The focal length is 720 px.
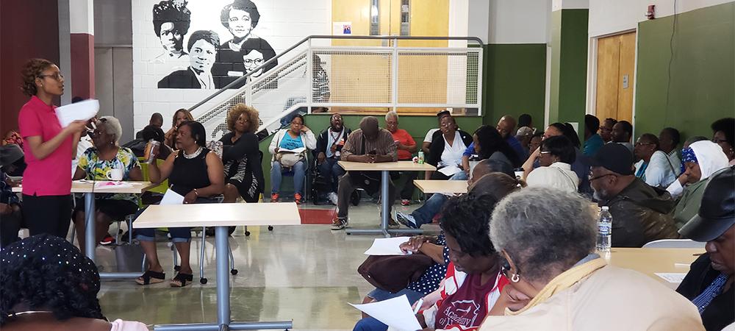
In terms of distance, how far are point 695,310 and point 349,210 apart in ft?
25.0

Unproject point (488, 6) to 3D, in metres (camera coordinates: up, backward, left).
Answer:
(2.54, -11.55, -1.94)

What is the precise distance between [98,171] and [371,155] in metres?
3.05

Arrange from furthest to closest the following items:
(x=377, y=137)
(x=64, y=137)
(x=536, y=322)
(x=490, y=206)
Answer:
(x=377, y=137)
(x=64, y=137)
(x=490, y=206)
(x=536, y=322)

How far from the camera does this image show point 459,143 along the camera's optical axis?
28.8ft

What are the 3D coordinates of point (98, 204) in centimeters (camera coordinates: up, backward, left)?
(-30, -559, 209)

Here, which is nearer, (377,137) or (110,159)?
(110,159)

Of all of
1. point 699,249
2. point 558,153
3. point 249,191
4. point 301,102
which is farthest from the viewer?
point 301,102

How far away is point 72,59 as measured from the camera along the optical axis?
10.5m

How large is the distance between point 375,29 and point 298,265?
7.37m

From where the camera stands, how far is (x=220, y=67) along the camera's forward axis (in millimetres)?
12508

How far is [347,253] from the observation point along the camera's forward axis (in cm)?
654

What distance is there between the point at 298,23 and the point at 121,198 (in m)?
7.31

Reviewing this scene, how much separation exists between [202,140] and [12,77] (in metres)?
5.75

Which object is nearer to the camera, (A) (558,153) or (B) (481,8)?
(A) (558,153)

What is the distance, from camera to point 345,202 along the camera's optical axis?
25.3 feet

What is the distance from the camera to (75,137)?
4.36 meters

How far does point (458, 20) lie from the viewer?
40.4ft

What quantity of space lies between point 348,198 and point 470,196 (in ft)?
17.5

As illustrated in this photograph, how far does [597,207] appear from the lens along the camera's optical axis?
146 inches

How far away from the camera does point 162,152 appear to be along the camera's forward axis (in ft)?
23.0

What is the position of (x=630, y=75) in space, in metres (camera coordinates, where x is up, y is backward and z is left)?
(1.04, -8.35, -3.06)

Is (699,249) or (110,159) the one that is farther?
(110,159)
